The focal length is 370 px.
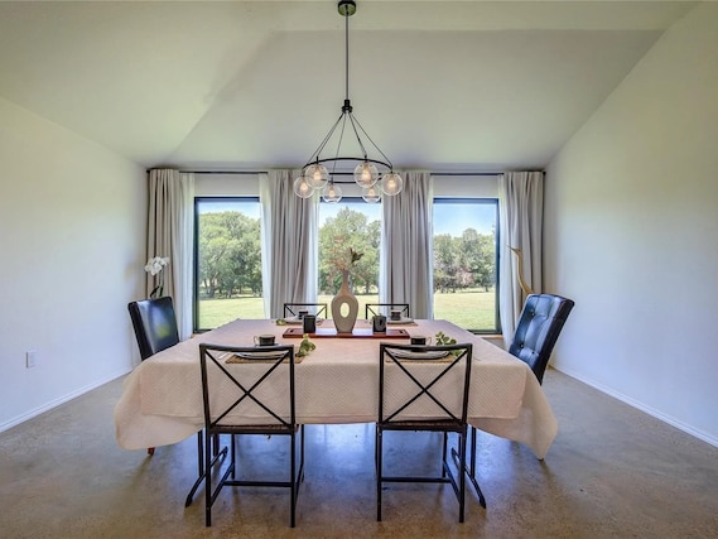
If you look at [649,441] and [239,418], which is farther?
[649,441]

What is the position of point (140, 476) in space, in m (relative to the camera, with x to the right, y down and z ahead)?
(-1.30, 1.23, 2.15)

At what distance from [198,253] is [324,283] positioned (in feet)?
5.57

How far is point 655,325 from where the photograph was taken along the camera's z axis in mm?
3207

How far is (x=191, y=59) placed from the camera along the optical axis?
2915mm

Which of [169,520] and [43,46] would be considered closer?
[169,520]

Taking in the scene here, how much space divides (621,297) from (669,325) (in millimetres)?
513

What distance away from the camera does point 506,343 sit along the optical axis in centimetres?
466

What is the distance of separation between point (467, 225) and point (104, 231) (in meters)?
4.23

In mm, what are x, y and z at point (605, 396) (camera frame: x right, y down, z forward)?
(2330, 1212, 3613)

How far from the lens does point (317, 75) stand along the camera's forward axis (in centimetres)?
334

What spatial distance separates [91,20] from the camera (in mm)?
2358

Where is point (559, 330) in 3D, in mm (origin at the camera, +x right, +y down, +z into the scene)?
(1189, 361, 2251)

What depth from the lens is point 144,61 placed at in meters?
2.79

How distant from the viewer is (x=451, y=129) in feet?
13.1

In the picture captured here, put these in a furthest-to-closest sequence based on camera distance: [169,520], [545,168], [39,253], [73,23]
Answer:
[545,168] > [39,253] > [73,23] > [169,520]

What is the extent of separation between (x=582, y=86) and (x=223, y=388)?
13.0ft

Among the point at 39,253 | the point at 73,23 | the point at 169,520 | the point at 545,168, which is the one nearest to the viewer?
the point at 169,520

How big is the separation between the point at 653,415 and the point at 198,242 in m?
5.04

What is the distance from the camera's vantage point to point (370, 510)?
1.91 m

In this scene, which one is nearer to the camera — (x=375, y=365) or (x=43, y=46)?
(x=375, y=365)

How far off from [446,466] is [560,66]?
3377 mm

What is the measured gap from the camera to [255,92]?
3.47 m
